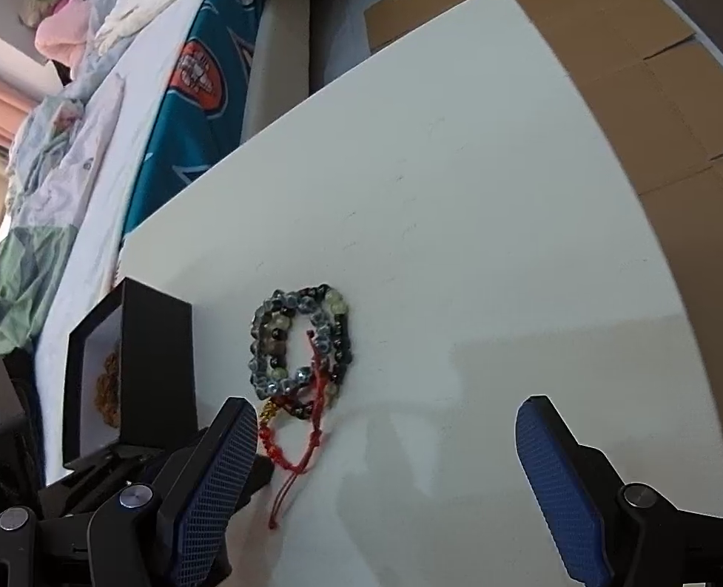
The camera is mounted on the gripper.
Distance of point <666, 58> from the lens? In meters, please. -> 0.591 meters.
Range to point <2, 208>? In meters, please. -> 1.889 meters.
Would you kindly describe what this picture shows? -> A gripper with blue-padded fingers is over a white table holding beaded bracelets, a red cord and an open black box, with a bed and flat cardboard in the background.
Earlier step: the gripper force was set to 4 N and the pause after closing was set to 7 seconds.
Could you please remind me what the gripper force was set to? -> 4 N
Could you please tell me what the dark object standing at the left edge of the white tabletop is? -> It is an open black box with something brown inside.
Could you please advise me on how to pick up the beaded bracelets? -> Grip gently and avoid tugging the strings.
Compute the depth of the bed at <170, 24> in camera coordinates. In meters, please. -> 0.821 meters.
From the camera's viewpoint, is point <617, 514> closer in than point <448, 136>? (Y/N) -> Y.
